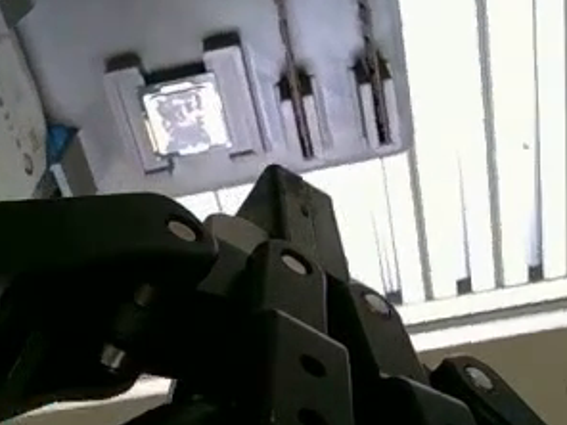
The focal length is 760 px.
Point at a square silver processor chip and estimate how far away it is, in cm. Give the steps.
Location: (186, 121)
Opposite edges: (149, 126), (223, 108)
Span in pixels = sqrt((223 - 149)^2 + (126 - 108)^2) = 76 px
Real span: about 3.6 cm
Depth = focal length * real span / span in pixels = 760 * 3.6 / 76 = 36.0 cm
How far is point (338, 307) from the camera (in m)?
0.123
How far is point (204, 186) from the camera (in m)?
0.384
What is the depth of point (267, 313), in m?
0.099
